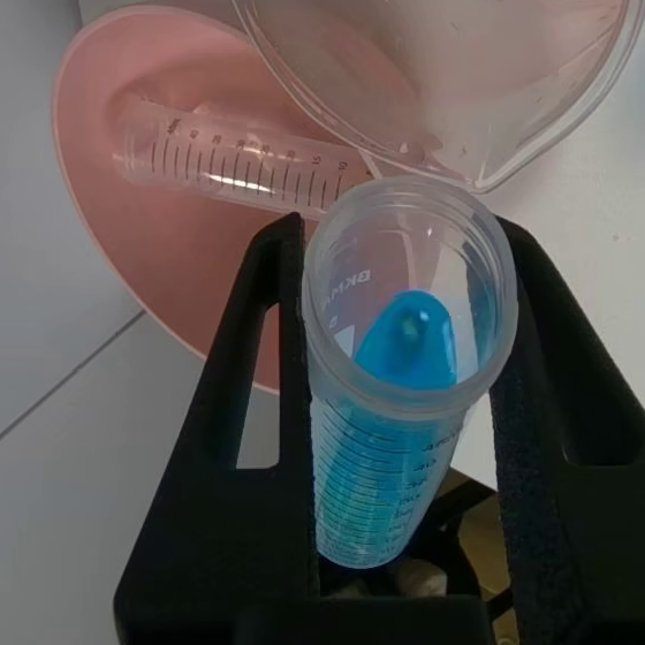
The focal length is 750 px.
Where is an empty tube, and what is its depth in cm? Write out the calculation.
Pixel: (235, 166)
Endpoints: (232, 201), (248, 125)
Size in pixels = √((248 − 232)² + (201 − 125)²) = 78 px
Physical size ≈ 2.8 cm
Depth = focal length × physical size / size in pixels = 750 × 2.8 / 78 = 26.9 cm
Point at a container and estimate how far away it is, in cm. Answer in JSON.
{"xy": [454, 28], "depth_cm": 24.8}
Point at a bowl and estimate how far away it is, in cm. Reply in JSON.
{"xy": [120, 202], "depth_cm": 30.0}
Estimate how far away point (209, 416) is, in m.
0.087
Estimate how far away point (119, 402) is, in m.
0.494
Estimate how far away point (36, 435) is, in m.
0.430
